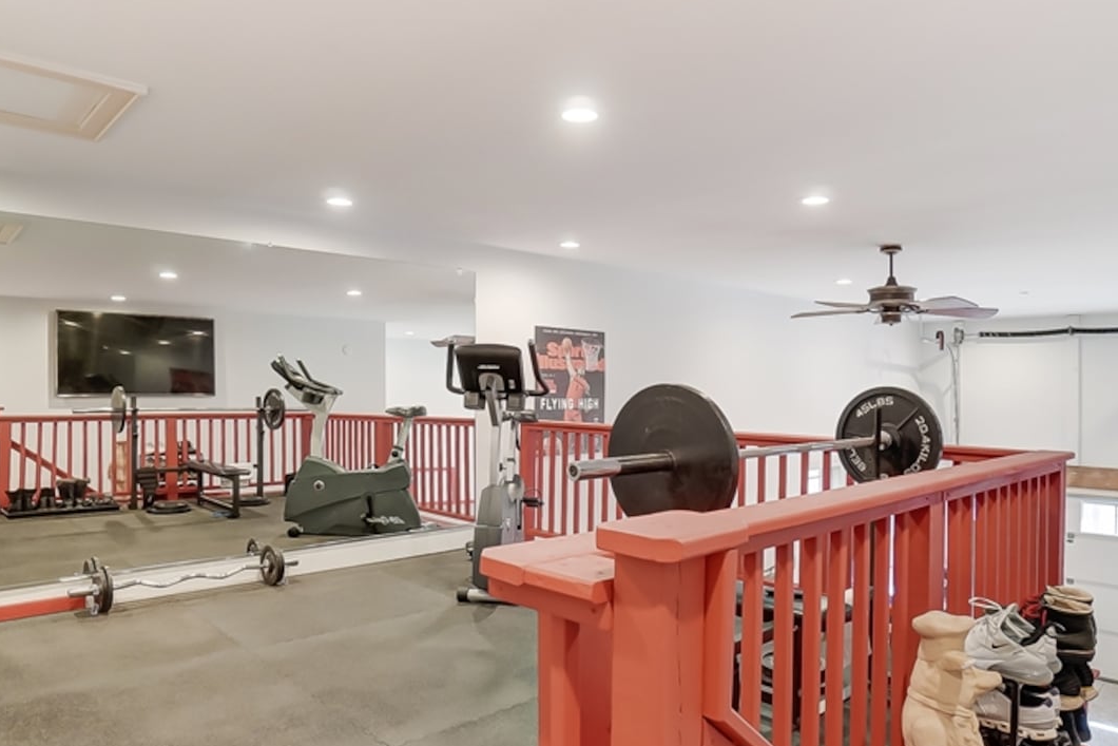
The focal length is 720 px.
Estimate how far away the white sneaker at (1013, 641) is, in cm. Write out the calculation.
Opposite edges: (964, 643), (1056, 643)
True size parallel to the image plane ~ 23.2 cm
Size in pixels = 1056 - 964 = 92 px
Depth = focal length * true size / size in pixels = 720 * 23.2 / 92 = 181.6 cm
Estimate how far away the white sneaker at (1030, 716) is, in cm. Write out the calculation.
Opposite edges: (977, 713), (1060, 715)
True size parallel to the image plane ~ 22.2 cm
Size in pixels = sqrt((1060 - 977)**2 + (715 - 713)**2) = 83 px
Depth = focal length * true size / size in pixels = 720 * 22.2 / 83 = 192.6 cm
